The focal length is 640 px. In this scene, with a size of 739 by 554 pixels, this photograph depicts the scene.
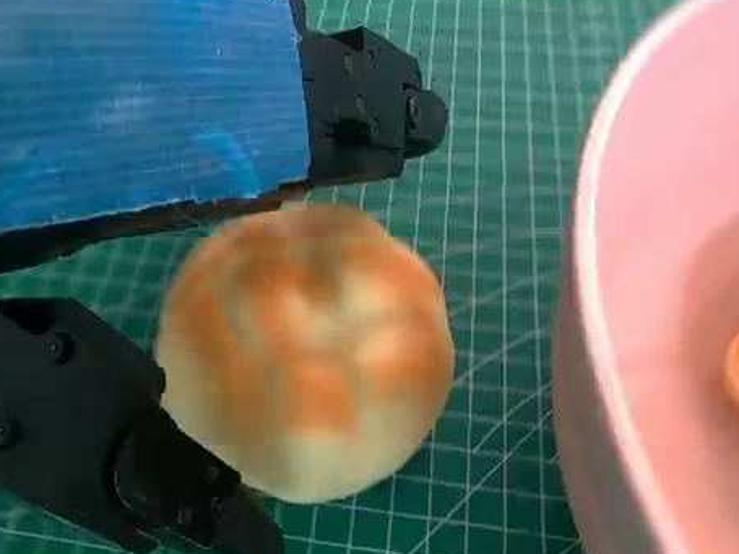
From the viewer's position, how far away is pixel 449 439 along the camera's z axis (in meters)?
0.174

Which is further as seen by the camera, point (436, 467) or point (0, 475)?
point (436, 467)

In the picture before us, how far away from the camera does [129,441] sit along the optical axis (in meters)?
0.084

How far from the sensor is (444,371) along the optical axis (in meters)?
0.149

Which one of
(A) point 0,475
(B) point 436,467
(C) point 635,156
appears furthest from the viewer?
(B) point 436,467

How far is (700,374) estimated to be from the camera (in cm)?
17.6

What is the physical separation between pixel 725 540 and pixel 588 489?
0.084 m

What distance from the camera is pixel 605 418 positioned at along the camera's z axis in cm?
7.9

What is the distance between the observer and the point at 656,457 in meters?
0.162

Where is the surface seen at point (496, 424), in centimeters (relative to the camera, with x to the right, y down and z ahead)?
(3.4, 4.1, 17.7)

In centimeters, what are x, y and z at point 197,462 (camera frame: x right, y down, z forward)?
(-2.6, 2.8, 9.5)

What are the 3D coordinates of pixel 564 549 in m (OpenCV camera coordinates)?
(0.048, 0.068, 0.160)

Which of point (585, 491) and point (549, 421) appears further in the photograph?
point (549, 421)

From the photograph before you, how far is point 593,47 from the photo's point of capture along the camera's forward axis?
0.275 meters

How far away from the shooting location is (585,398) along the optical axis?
0.087 m

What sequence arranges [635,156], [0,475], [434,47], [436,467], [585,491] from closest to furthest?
[0,475] → [585,491] → [635,156] → [436,467] → [434,47]

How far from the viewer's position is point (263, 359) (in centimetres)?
13.4

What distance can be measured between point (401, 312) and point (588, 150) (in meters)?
0.059

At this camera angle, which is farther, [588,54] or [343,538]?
[588,54]

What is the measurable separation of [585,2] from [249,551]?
0.278m

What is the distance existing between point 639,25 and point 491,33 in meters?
0.064

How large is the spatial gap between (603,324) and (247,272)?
0.276 feet
